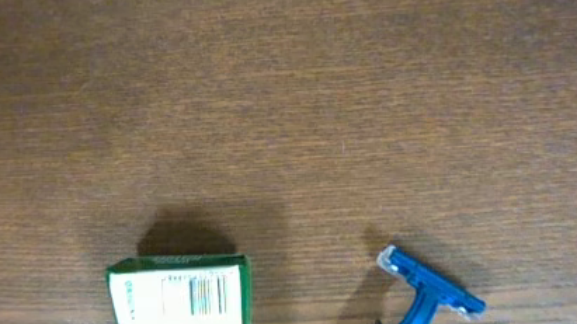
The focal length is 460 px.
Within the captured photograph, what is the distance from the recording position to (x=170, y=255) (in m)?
0.193

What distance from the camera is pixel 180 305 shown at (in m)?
0.162

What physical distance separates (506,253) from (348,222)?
62 millimetres

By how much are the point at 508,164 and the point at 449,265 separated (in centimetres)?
4.6

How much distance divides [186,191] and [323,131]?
6.3 centimetres

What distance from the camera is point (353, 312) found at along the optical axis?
7.46 inches

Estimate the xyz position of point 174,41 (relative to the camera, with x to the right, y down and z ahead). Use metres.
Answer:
(-0.048, -0.051, 0.193)

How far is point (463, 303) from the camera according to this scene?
7.02 inches

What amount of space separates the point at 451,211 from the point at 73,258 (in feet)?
0.538

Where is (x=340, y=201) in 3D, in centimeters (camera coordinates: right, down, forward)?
(2.1, 1.6, 18.9)

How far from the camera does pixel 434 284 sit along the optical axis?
0.177m

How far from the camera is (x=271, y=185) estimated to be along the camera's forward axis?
0.191 m

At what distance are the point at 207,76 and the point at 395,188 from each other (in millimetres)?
90

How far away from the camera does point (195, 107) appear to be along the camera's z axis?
19.2 centimetres

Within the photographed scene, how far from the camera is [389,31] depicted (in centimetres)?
18.7

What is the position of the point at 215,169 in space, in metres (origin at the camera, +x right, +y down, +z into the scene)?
(-0.031, 0.003, 0.192)

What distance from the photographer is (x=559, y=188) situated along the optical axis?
184mm

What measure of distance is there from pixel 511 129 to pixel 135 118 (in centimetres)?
15.3
